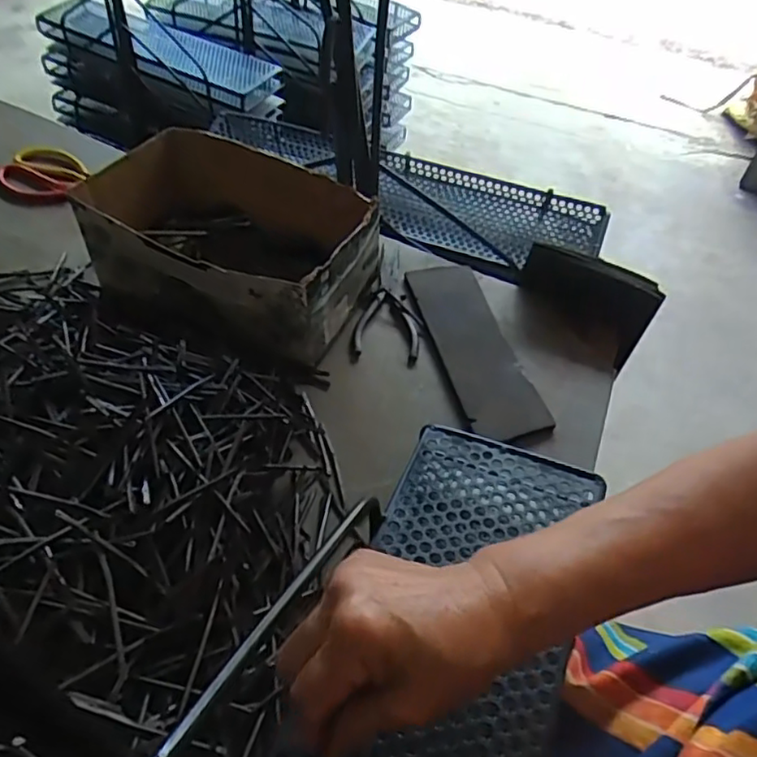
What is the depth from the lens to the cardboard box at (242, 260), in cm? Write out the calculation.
Opposite edges: (71, 189), (355, 305)
True span across the view ~ 33.4 cm
Span in the image = sqrt((355 - 71)**2 + (305 - 189)**2) = 307 px
Focal length ~ 620 px
Distance from the camera = focal length * true span / span in the image = 620 * 33.4 / 307 = 67.5 cm
